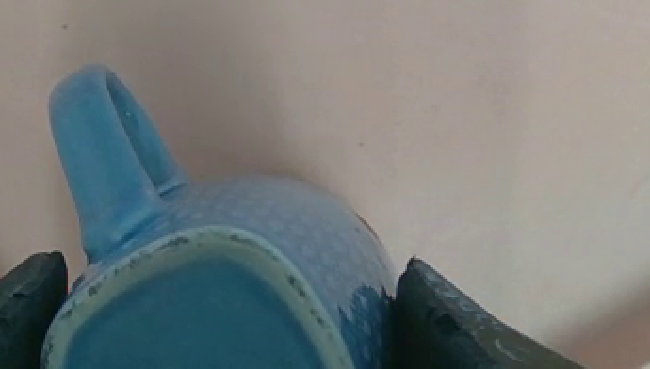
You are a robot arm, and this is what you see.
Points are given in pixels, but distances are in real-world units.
**Distance between the point at (91, 368) and the point at (455, 336) please**
~0.048 meters

**What's the range from the camera to the point at (455, 336)?**
~0.109 meters

**Is the point at (422, 168) in excess of 0.12 meters from the lens? Return a boolean.**
True

**Where along the depth axis is the point at (91, 368), counting from the camera?**
~0.105 meters

**Quick one: depth of the point at (21, 27)?**
~0.200 meters

